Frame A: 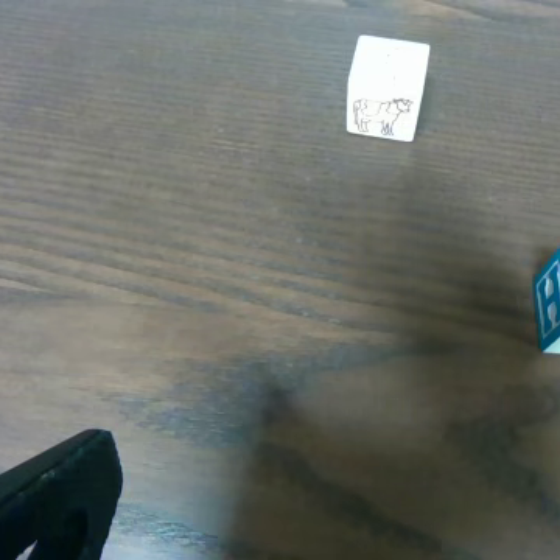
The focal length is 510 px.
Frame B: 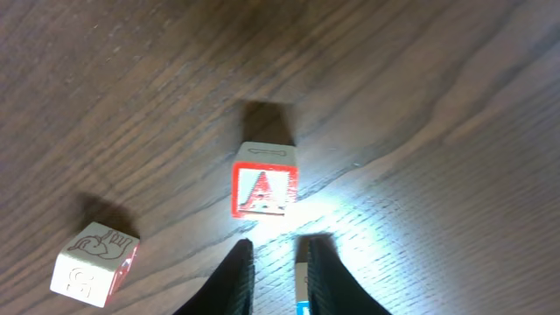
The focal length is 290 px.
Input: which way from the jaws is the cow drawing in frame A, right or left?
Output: right
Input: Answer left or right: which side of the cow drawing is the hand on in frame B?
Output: right
